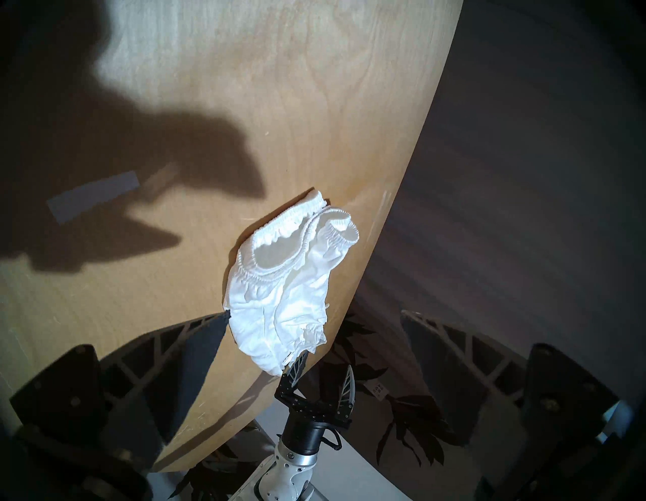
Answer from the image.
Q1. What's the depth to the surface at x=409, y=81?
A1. Around 23.2 cm.

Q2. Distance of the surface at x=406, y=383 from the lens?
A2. Around 127.1 cm.

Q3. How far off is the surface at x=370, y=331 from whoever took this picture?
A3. Around 143.7 cm.

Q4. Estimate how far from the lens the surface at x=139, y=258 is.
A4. Around 14.1 cm.

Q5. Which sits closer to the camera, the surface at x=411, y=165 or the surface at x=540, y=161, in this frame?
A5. The surface at x=540, y=161.

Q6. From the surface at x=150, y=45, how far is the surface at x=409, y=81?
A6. Around 24.0 cm.

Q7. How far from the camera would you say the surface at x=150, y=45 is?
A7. Around 8.1 cm.

